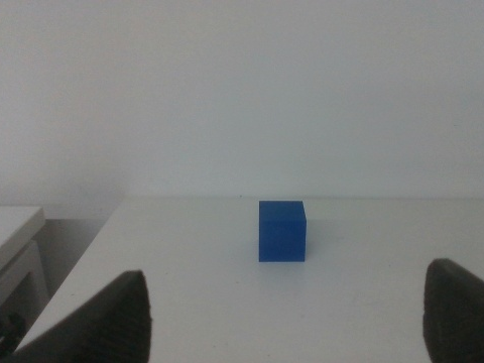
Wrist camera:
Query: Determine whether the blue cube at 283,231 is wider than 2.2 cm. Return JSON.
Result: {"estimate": true}
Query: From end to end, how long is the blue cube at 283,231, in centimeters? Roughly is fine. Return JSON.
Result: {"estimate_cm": 7}
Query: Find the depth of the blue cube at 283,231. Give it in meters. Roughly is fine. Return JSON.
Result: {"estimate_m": 0.48}
